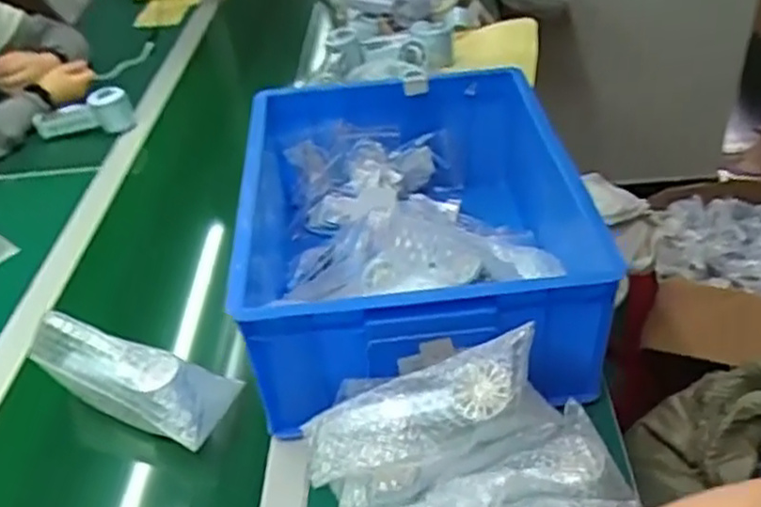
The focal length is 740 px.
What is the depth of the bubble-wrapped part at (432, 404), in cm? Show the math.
Opposite edges: (310, 460), (527, 372)
True size ≈ 19.4 cm
Apparent size = √((527 − 310)² + (460 − 372)²) = 234 px
Depth = focal length × true size ÷ apparent size = 740 × 19.4 ÷ 234 = 61.4 cm
